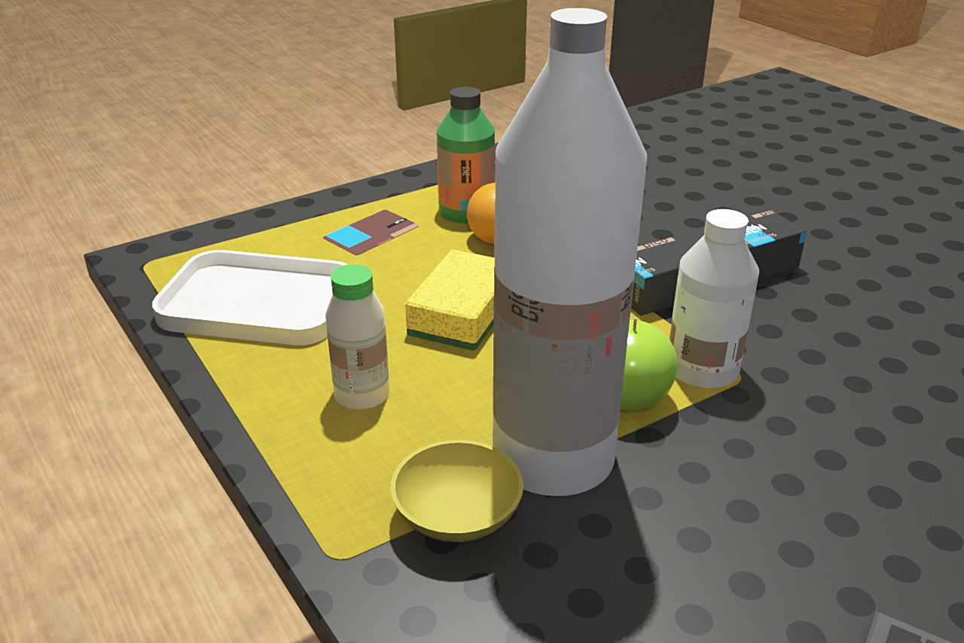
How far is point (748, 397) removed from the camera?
724mm

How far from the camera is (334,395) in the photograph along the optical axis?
0.719 meters

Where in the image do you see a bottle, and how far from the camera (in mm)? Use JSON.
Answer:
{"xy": [565, 264], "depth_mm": 531}

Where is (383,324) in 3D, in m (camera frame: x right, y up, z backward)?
(-0.073, -0.003, -0.687)

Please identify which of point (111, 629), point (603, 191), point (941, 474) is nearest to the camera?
point (603, 191)

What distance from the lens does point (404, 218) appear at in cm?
97.0

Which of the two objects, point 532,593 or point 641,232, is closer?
point 532,593

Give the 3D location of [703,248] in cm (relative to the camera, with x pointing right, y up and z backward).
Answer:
(16.5, 5.4, -68.8)

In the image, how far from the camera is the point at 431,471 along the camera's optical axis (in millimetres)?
635

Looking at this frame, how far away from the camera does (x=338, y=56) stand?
11.491 ft

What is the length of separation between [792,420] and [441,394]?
0.268 meters

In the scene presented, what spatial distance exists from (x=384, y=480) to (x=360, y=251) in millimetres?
326

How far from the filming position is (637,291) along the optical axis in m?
0.811

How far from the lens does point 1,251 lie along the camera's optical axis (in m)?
2.254

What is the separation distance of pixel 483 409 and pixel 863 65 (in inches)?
126.81

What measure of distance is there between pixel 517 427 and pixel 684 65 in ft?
8.179

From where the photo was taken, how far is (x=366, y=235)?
940mm
